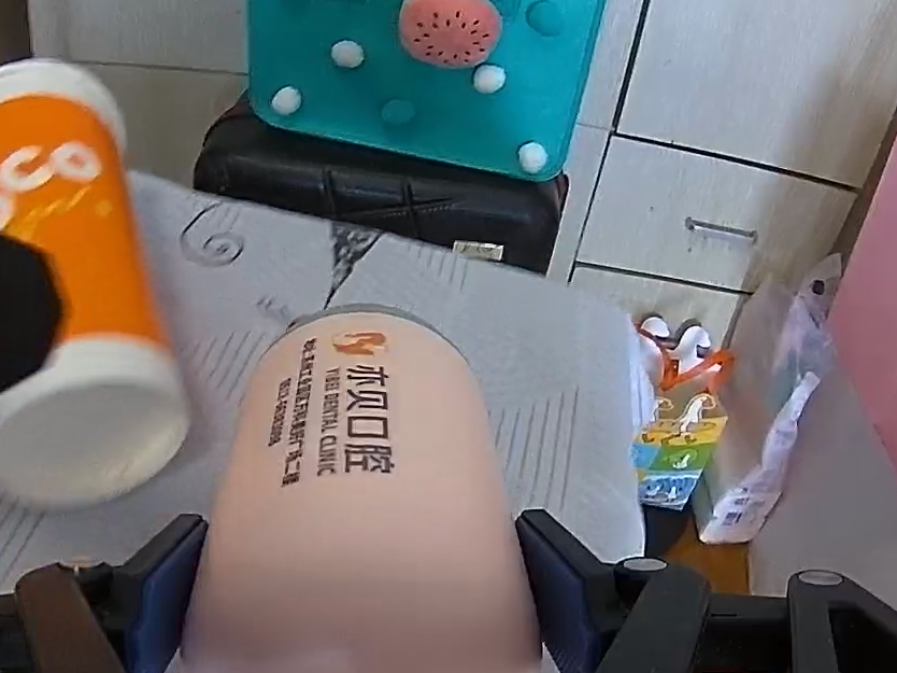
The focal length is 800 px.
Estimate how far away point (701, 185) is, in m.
0.897
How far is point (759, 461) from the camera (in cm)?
95.0
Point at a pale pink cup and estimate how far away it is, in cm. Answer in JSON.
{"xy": [361, 602], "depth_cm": 9.9}
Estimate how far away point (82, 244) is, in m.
0.218
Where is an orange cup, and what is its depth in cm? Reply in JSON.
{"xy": [22, 154], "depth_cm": 23.1}
